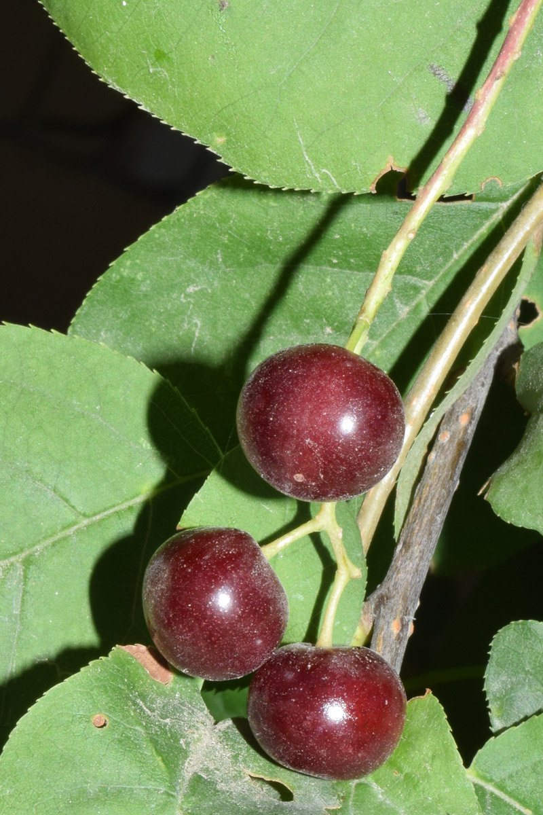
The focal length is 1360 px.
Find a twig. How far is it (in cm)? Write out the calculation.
Location: (429, 516)
Opposite edges: (378, 650), (512, 320)
Size in pixels = √((512 - 378)² + (650 - 320)²) = 356 px
True size ≈ 2.5 cm
Distance = focal length × true size / size in pixels = 1360 × 2.5 / 356 = 9.6 cm
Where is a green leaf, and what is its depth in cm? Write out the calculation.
Location: (279, 282)
Opposite edges: (74, 325), (501, 231)
Size in pixels = √((501 - 74)² + (325 - 231)²) = 437 px
True size ≈ 3.2 cm
Distance = focal length × true size / size in pixels = 1360 × 3.2 / 437 = 10.0 cm
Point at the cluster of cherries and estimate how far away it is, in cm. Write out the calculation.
Location: (248, 602)
Opposite edges: (277, 758), (303, 347)
Size in pixels = √((303 - 277)² + (758 - 347)²) = 412 px
True size ≈ 2.4 cm
Distance = focal length × true size / size in pixels = 1360 × 2.4 / 412 = 7.9 cm
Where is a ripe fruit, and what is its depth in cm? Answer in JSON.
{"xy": [321, 422], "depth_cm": 7.5}
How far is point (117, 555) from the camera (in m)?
0.095
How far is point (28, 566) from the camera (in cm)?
9.3
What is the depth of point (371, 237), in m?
0.100
